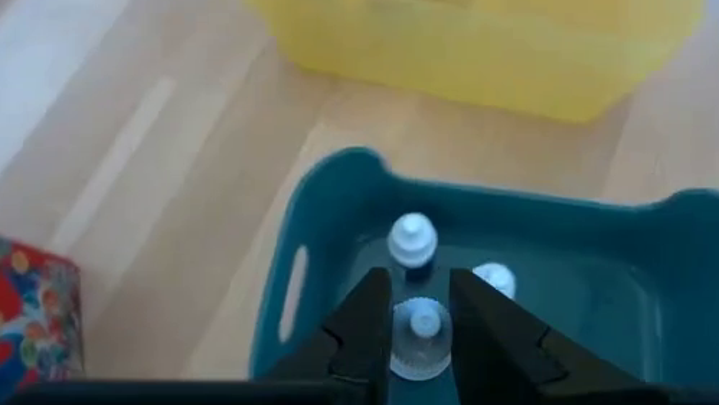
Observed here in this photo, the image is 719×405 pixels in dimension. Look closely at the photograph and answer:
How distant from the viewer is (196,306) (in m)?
0.209

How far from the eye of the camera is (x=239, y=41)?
0.260m

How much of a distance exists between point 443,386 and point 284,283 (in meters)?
0.078

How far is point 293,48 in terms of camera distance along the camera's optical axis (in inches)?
9.14

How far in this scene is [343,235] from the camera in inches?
7.50

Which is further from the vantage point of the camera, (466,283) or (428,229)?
(428,229)

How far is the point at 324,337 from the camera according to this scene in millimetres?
71

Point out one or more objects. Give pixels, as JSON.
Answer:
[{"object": "white-capped bottle", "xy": [421, 339]}]

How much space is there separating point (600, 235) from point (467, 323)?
12.6 centimetres

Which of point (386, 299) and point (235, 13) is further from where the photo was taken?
point (235, 13)

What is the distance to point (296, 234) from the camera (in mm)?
161

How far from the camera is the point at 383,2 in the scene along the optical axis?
0.179 meters

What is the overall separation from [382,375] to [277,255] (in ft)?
0.296

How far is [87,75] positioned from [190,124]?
0.073 meters

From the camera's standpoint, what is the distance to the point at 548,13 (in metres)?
0.246

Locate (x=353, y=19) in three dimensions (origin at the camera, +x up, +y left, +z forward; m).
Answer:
(0.076, 0.002, 0.195)

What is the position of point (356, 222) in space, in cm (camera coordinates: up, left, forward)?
(-0.8, 0.1, 19.2)
